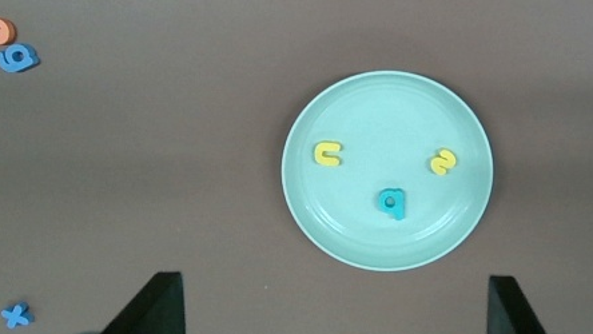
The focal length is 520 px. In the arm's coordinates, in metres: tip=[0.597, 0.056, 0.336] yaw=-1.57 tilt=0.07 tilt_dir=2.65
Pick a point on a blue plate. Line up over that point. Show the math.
Blue plate: at (387, 159)
Where the gripper would land: (370, 100)
Gap right in the picture ≈ 0.016 m
Gap up in the picture ≈ -0.060 m
Picture right, in the arm's axes = (cos(yaw), sin(yaw)) = (cos(-1.57), sin(-1.57)) = (0.001, -1.000)
Picture up, in the arm's axes = (-sin(yaw), cos(yaw)) = (1.000, 0.001)
Move = gap right × picture right + gap up × picture up = 0.016 × (0.001, -1.000) + (-0.060) × (1.000, 0.001) = (-0.060, -0.016) m
New position = tip + move = (0.597, 0.056) + (-0.060, -0.016) = (0.537, 0.040) m
Distance to move = √((-0.060)² + (-0.016)²) = 0.062 m
Lined up before the move (within 0.02 m)? 0.062 ≥ 0.02, so no
